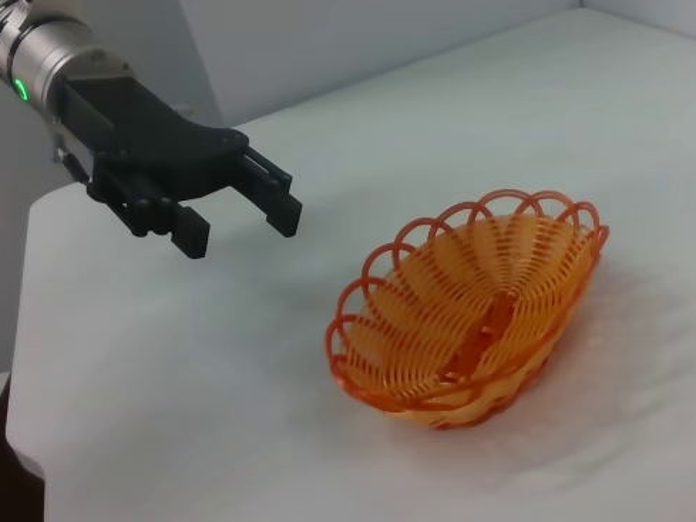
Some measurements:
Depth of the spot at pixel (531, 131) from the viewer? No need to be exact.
About 26 inches from the camera.
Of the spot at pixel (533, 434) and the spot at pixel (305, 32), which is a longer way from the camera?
That would be the spot at pixel (305, 32).
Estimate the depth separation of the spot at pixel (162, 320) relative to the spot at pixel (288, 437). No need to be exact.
5 inches more distance.
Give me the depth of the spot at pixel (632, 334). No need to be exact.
It's roughly 17 inches from the lens.
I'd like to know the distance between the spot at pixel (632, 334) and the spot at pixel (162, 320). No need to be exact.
That's roughly 12 inches.
